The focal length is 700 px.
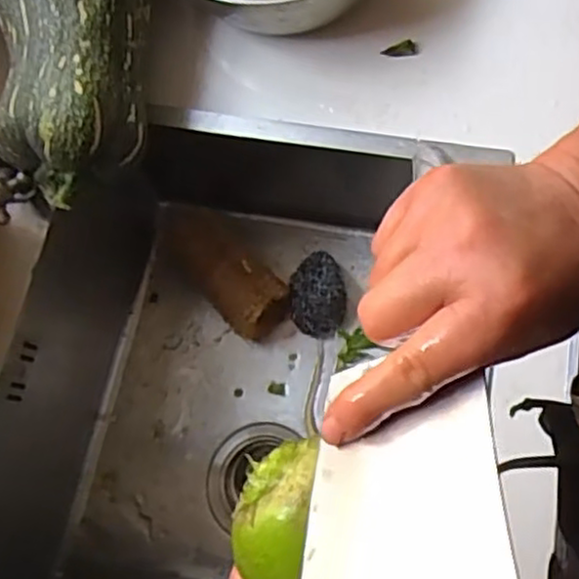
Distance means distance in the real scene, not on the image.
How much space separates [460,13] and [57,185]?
375 millimetres

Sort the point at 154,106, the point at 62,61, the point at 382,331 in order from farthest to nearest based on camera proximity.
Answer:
the point at 154,106 > the point at 62,61 > the point at 382,331

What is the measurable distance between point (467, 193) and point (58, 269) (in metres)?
0.666

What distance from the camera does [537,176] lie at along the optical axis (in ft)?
0.924

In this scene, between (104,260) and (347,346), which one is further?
(104,260)

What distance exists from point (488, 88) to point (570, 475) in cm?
37.0

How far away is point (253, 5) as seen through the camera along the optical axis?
21.33 inches

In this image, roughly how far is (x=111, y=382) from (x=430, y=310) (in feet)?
1.941

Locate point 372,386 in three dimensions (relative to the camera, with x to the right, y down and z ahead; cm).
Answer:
(3.1, 3.5, 26.2)

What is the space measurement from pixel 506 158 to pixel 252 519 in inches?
15.56

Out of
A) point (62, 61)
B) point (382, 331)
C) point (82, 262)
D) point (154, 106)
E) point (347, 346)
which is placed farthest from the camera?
point (82, 262)

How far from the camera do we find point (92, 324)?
85.8 centimetres

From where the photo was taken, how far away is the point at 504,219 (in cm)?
25.4

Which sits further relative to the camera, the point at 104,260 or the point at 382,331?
the point at 104,260

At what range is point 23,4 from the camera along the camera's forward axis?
0.550m

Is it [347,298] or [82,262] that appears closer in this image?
[347,298]

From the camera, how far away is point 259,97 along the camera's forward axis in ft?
2.050

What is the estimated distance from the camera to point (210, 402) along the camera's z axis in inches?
30.35

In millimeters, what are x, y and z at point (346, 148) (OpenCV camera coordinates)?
(49, -121, 589)

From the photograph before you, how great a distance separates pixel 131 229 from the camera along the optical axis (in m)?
0.855

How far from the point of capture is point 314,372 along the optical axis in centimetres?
75.9

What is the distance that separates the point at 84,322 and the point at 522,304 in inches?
27.29

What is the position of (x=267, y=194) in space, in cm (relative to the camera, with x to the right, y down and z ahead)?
(-2.4, -10.5, 76.7)
